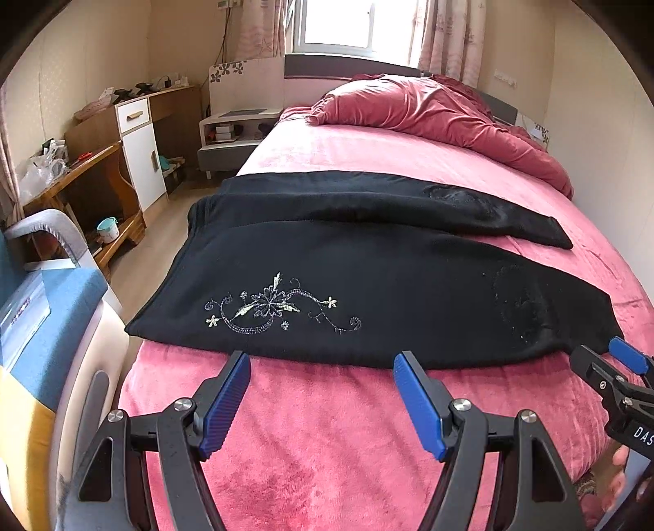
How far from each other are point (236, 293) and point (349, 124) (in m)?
0.992

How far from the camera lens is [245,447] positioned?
16.7 cm

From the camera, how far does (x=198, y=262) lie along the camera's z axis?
0.992 feet

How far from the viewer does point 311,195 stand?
0.362m

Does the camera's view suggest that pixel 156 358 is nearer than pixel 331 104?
Yes

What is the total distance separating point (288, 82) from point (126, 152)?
3.730 feet

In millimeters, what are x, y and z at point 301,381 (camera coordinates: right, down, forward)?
(-18, 86, 212)

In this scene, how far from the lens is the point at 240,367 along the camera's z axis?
10.2cm

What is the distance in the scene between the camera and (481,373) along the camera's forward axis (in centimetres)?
21.7

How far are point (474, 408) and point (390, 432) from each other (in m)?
0.143

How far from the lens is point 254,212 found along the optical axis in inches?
14.02

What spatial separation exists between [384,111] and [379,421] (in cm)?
112.9

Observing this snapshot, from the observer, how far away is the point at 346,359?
8.72 inches

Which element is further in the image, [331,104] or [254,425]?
[331,104]

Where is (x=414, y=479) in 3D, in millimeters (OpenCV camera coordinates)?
(76, 160, 149)

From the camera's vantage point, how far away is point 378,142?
738mm

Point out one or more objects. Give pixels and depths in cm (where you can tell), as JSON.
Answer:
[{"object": "low nightstand", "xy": [233, 135], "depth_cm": 142.9}, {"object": "wooden desk", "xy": [81, 172]}, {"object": "white cabinet", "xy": [141, 155], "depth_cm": 96.9}, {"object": "rumpled pink duvet", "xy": [429, 114], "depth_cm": 87.4}]

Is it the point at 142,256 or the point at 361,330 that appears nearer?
the point at 361,330
